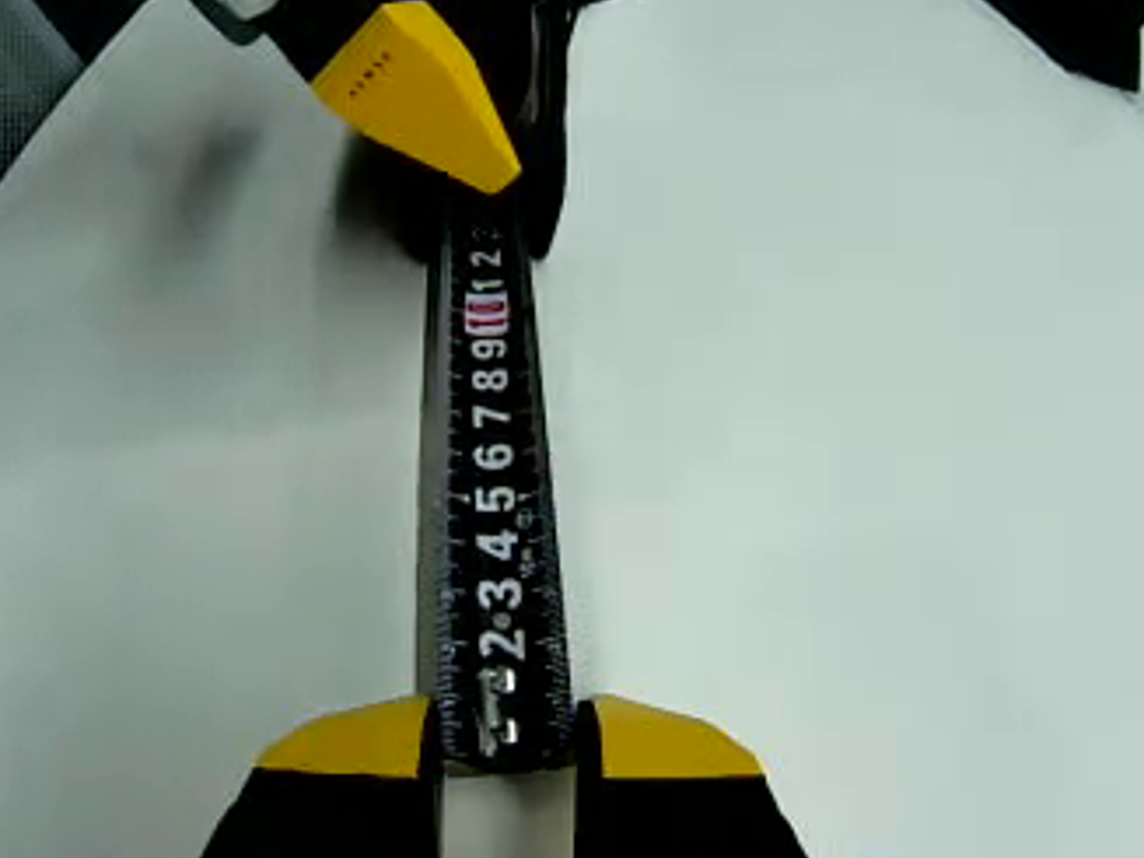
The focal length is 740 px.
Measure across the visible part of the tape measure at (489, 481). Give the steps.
True span ≈ 2.3 cm
Edges: (428, 487), (546, 476)
Apparent span = √((546 - 428)² + (487 - 476)²) = 119 px
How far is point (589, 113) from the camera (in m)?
0.262
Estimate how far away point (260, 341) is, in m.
0.188
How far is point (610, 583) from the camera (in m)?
0.146
